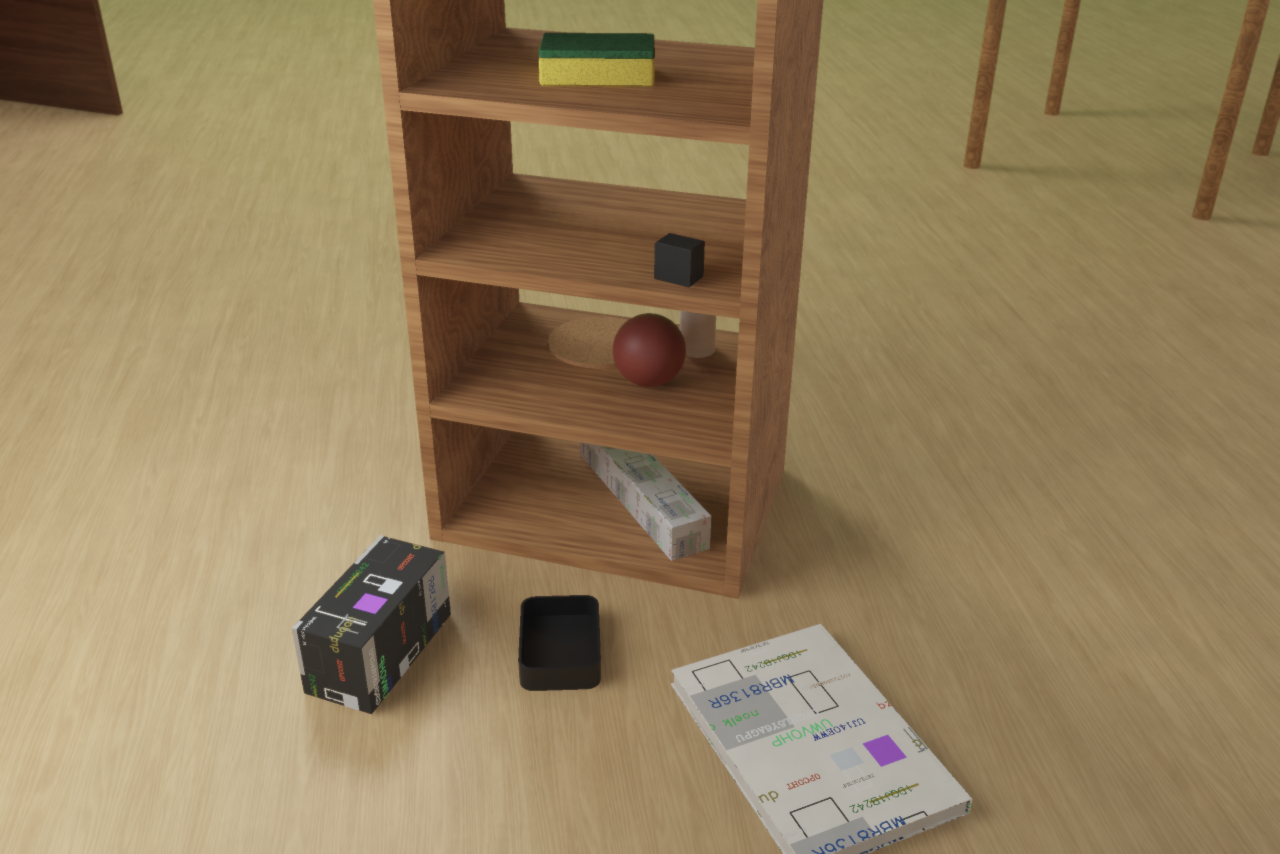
In terms of distance to the camera, between the block seen at (679, 259) and the coaster the larger belongs to the coaster.
The real-world width of the box seen at (372, 623) is close to 0.093 meters.
At full length, the box seen at (372, 623) measures close to 0.150 meters.
For the block seen at (679, 259), the width is 0.040 meters.
